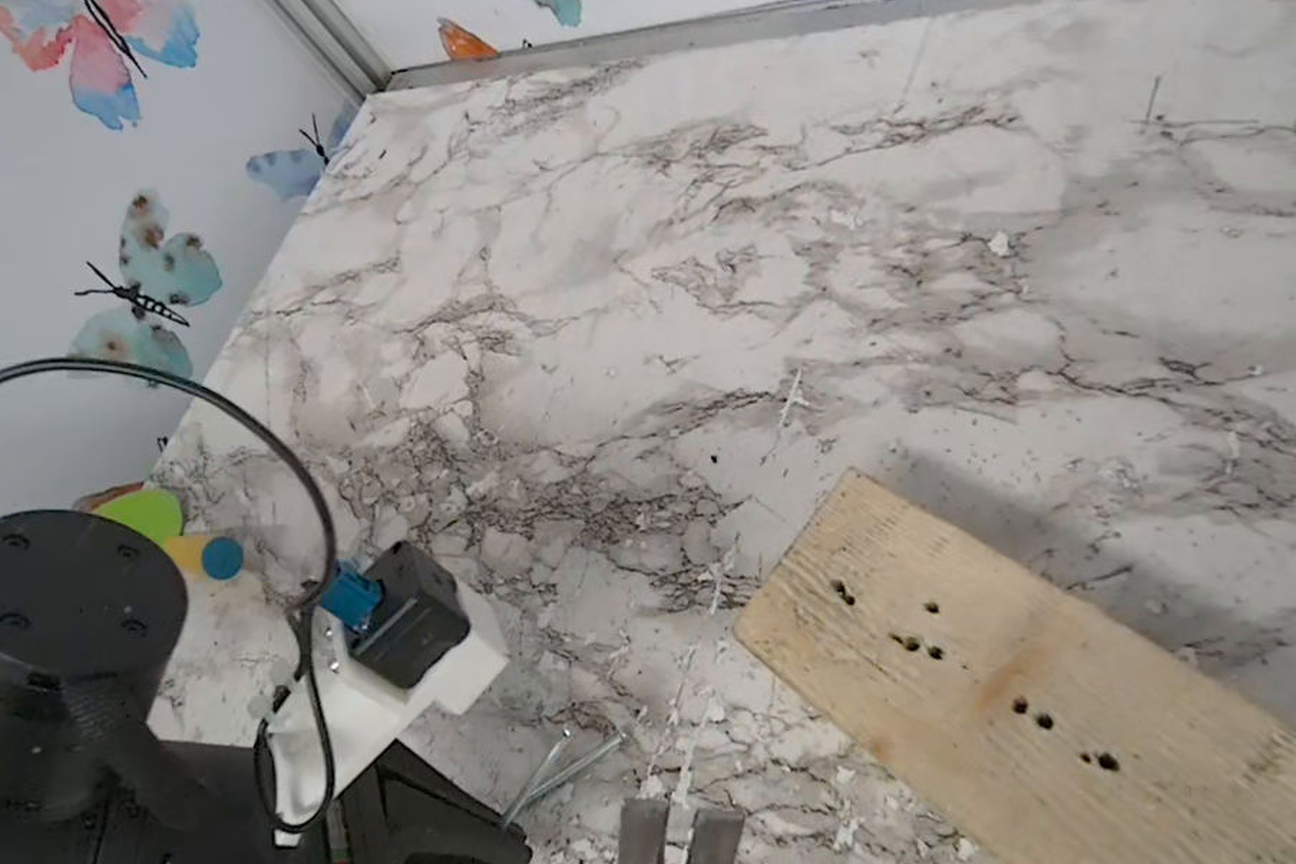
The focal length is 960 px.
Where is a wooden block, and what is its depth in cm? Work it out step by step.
Location: (1197, 833)
Edges: (997, 856), (1142, 637)
Span in pixels = √((1142 - 997)² + (856 - 637)²) = 263 px
Physical span ≈ 7.7 cm
Distance from the camera = focal length · physical span / span in pixels = 960 · 7.7 / 263 = 28.1 cm
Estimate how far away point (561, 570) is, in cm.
48.5
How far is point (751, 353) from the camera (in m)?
0.48
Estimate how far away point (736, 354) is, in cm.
48.8
